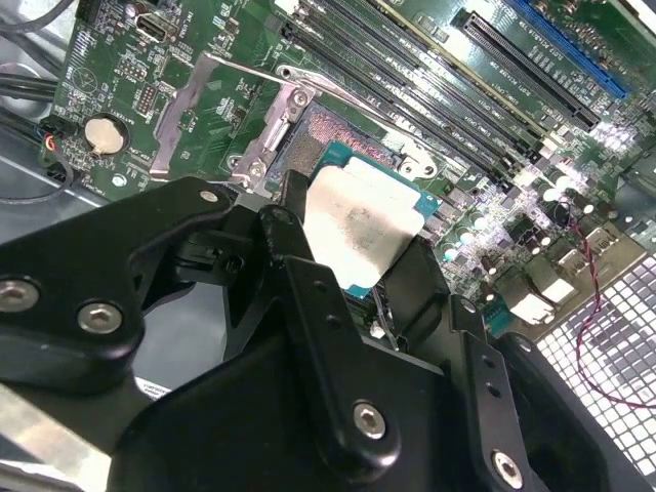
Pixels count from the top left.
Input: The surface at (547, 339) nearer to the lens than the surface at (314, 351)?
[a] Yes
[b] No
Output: [b] No
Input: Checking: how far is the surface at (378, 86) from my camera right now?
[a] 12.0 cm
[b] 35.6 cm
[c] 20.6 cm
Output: [c] 20.6 cm
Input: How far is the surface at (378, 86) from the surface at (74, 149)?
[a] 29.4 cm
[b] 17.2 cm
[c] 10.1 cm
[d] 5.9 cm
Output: [b] 17.2 cm
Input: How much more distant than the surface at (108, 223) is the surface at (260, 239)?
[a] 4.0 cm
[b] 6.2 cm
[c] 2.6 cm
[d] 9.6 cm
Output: [c] 2.6 cm
